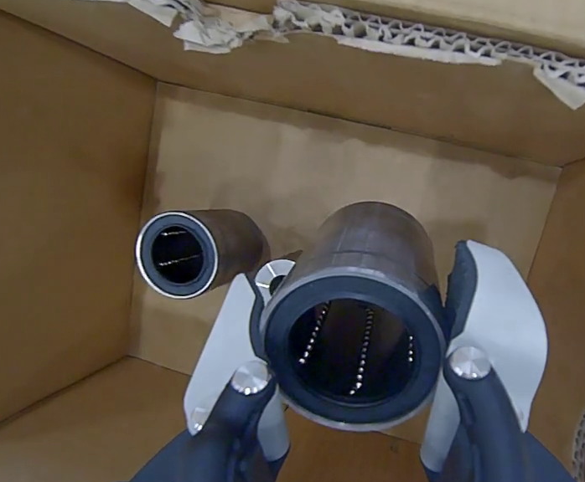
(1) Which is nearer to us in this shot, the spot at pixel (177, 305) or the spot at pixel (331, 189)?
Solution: the spot at pixel (331, 189)
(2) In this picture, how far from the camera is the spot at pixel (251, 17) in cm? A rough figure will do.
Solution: 14 centimetres
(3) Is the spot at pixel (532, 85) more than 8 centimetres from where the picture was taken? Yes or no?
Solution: yes
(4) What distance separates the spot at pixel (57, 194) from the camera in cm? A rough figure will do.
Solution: 26 centimetres
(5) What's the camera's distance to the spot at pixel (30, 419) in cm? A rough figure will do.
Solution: 25 centimetres
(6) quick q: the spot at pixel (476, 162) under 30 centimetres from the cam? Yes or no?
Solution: yes
